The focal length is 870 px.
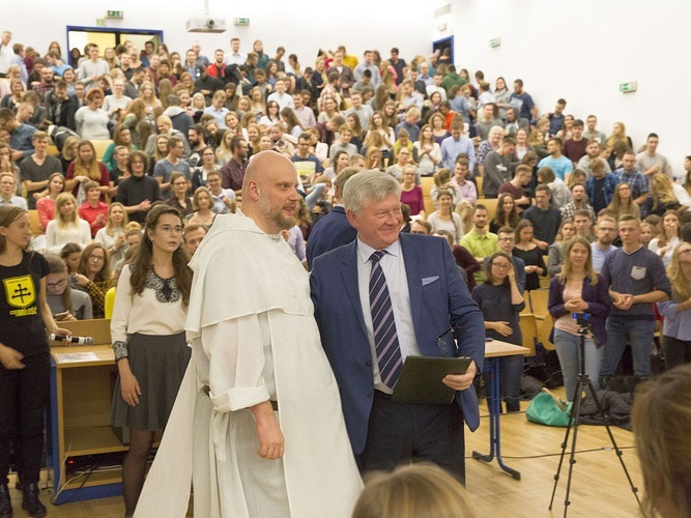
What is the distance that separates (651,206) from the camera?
12.0 metres

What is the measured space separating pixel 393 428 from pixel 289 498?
471 mm

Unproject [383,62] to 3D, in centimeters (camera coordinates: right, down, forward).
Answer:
(80, -409, 1817)

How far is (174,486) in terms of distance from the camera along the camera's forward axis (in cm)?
309

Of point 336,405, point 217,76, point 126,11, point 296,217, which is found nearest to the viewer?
point 336,405

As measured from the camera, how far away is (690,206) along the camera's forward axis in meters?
11.5

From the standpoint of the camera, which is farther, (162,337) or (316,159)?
(316,159)

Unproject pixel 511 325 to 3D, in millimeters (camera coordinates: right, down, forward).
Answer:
(1324, 534, 6969)

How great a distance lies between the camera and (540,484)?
5.21m

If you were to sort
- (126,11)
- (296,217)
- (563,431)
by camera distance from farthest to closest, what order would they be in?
(126,11)
(296,217)
(563,431)

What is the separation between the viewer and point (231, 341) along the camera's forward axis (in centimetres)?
272

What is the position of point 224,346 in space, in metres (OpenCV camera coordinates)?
(-0.38, 0.27, 2.71)

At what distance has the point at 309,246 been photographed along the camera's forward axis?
393 centimetres

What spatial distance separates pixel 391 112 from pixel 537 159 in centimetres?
278

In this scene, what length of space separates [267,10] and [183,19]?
6.48 feet

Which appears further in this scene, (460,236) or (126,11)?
(126,11)

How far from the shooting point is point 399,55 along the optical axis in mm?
21595

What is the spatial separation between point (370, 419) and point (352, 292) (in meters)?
0.45

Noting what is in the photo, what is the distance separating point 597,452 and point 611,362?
1.31 meters

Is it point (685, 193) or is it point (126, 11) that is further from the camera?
point (126, 11)

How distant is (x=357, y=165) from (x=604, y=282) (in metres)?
4.36

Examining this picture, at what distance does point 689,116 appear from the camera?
548 inches

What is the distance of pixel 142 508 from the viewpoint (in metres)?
3.24
